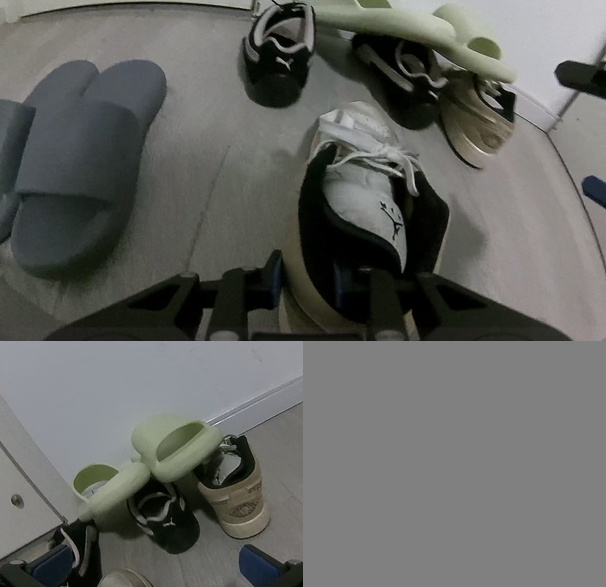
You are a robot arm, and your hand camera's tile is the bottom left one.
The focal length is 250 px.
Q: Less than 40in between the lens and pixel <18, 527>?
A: Yes.
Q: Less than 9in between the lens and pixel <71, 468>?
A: No.
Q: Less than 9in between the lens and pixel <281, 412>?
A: No.
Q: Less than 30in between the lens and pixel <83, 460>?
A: Yes.
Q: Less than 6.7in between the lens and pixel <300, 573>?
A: Yes.
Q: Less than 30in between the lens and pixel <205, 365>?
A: Yes.
